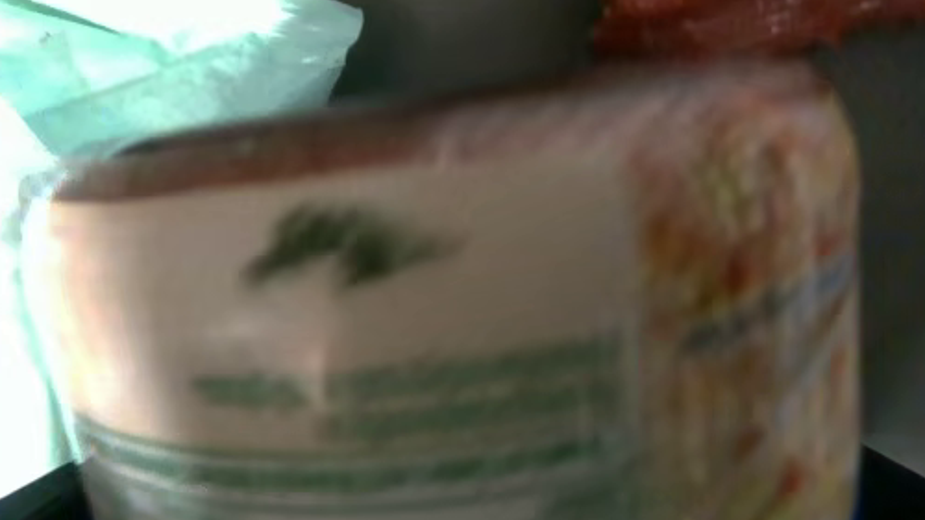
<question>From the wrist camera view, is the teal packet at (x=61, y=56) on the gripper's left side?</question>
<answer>Yes.</answer>
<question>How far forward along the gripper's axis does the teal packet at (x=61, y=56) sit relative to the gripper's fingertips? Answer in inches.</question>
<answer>0.2</answer>
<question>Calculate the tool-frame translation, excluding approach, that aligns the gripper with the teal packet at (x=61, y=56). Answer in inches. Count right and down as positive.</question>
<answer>(-2.0, -2.3)</answer>
